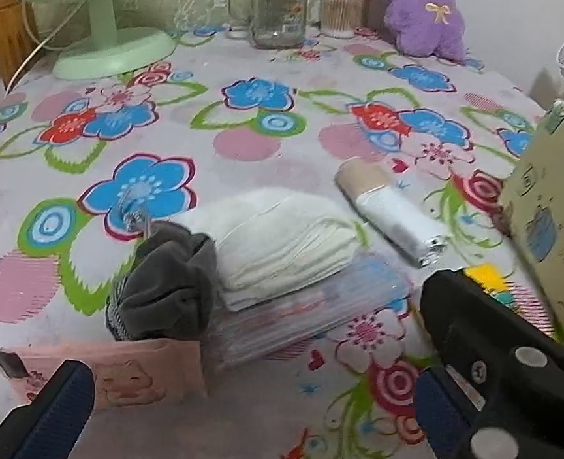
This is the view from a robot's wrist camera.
how far between the folded white towel at x=288, y=246 and the grey cloth at x=170, y=285
Give it in m. Return JSON.
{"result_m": 0.057}
Looking at this photo, what's the depth of the grey cloth at x=170, y=285? Give it in m. Return JSON.
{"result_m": 0.147}
Depth comparison between the swab pot at x=340, y=14 and the folded white towel at x=288, y=246: which is farther? Return JSON.
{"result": "swab pot"}
Q: distance between the swab pot at x=340, y=14 and the pink pack at x=118, y=370? Give it in m. Return JSON.
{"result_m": 0.573}
distance from camera to the spot at pixel x=430, y=320? Give it in m. Return JSON.
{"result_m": 0.105}
Say the depth of the pink pack at x=118, y=370. Give it in m. Return JSON.
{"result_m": 0.138}
